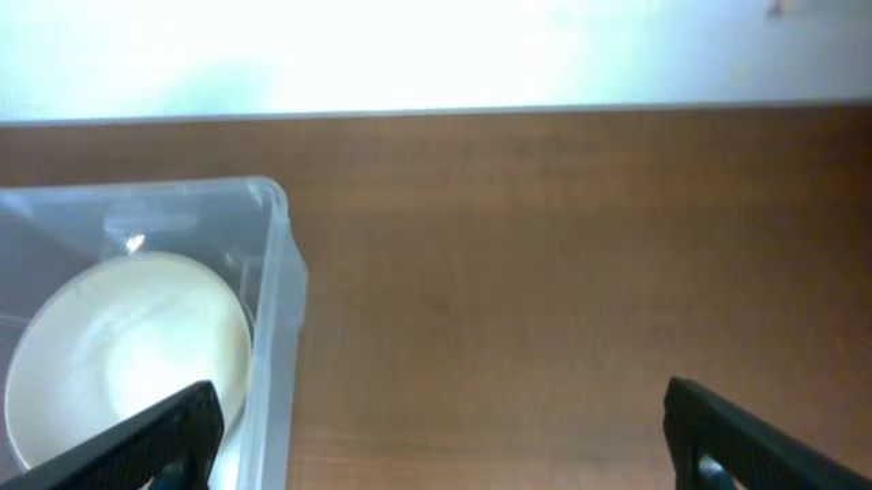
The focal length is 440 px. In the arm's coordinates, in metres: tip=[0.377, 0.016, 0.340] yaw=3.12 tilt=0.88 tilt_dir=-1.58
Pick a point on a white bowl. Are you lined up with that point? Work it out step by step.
White bowl: pixel (138, 332)
Going straight down, the gripper lands at: (439, 445)
Offset right in the picture: about -0.292 m
Offset up in the picture: about 0.096 m
Picture right, in the arm's axes = (cos(yaw), sin(yaw)) = (cos(3.12), sin(3.12)) = (-1.000, 0.022)
Picture up, in the arm's axes = (-sin(yaw), cos(yaw)) = (-0.022, -1.000)
Move = offset right * picture right + offset up * picture up = -0.292 * (-1.000, 0.022) + 0.096 * (-0.022, -1.000) = (0.290, -0.102) m
Goal = tip + move = (0.377, 0.016) + (0.290, -0.102) = (0.667, -0.086) m
Length of the move = sqrt(0.290^2 + (-0.102)^2) = 0.307 m
Lined up (within 0.02 m)? 0.307 >= 0.02, so no
